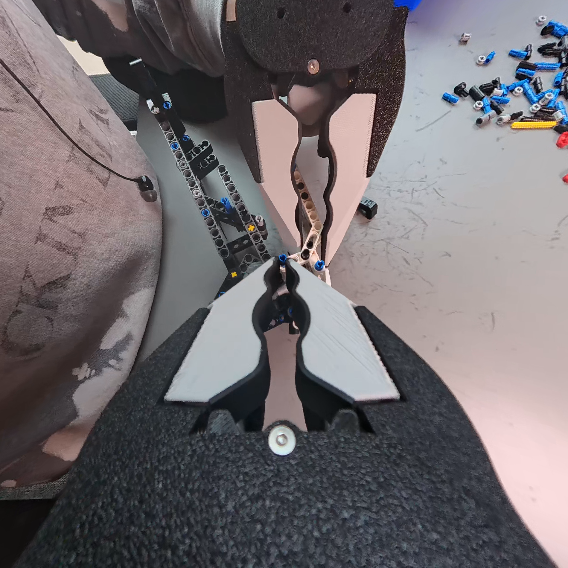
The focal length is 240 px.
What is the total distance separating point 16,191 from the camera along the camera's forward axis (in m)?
0.135

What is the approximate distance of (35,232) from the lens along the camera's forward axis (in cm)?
14.4

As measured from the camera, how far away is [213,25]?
170 millimetres

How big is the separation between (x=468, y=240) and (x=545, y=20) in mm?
281

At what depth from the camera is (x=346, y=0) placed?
0.359 feet

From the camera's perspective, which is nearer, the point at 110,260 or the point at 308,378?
the point at 308,378

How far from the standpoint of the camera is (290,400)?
0.196 m

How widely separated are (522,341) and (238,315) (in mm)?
242

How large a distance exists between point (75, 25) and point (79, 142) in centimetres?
16.5

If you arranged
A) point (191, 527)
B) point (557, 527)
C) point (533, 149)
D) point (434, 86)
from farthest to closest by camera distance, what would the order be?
point (434, 86) > point (533, 149) > point (557, 527) > point (191, 527)

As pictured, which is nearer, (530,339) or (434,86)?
(530,339)

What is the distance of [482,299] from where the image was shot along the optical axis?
0.677ft

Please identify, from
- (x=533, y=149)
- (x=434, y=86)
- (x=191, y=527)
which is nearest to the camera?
(x=191, y=527)

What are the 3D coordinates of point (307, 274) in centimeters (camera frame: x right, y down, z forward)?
(1.2, -0.4, 11.8)

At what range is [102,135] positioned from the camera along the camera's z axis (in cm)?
19.0

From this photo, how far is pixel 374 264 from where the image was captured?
0.716 feet

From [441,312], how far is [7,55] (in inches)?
13.19

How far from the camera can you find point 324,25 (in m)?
0.113

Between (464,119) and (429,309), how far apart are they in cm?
20.3

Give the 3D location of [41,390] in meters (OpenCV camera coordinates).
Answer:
(-0.162, 0.072, 0.162)

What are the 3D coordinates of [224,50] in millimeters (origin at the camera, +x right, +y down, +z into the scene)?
(-29, -116, 121)

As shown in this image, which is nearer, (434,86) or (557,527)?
(557,527)

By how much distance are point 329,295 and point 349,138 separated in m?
0.095
